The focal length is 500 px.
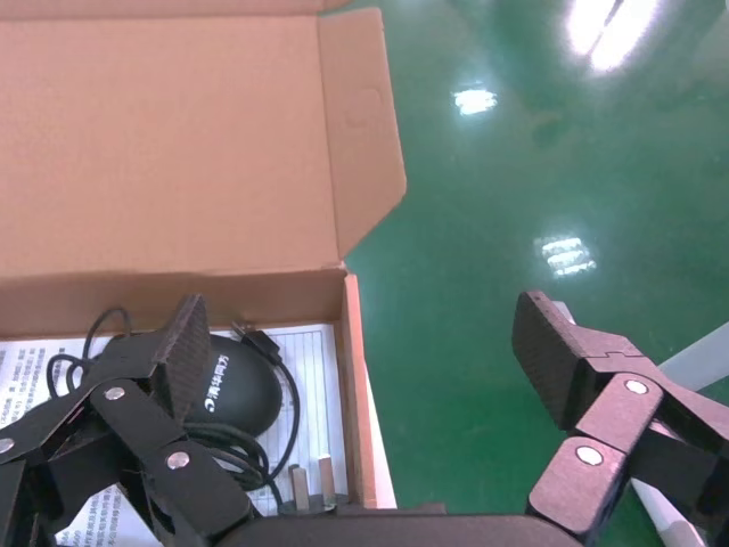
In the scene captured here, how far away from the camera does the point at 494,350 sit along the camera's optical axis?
1011mm

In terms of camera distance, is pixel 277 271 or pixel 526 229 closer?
pixel 277 271

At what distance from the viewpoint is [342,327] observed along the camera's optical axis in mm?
300

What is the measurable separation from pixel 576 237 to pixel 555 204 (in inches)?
3.92

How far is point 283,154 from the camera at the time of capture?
0.944ft

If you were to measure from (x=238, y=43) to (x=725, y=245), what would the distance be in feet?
4.250

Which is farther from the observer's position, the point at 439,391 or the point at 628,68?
the point at 628,68

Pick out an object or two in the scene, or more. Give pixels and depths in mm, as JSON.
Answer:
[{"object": "white printed sheet", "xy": [1, 394], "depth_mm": 271}, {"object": "black mouse", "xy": [235, 388], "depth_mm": 259}]

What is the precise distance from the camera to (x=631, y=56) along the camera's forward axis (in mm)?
1542

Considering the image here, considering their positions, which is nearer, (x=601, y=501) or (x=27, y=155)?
(x=601, y=501)

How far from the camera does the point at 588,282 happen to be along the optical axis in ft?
3.661

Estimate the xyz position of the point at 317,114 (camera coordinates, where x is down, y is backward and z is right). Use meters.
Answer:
(-0.095, -0.297, -0.029)

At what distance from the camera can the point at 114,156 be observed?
278 mm

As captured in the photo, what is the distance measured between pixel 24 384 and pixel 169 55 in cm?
21.6

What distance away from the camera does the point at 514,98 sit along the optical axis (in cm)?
139.2

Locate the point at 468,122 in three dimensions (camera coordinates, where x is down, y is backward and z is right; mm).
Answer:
(-397, -1330, 272)

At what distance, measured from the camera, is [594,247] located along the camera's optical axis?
3.818ft
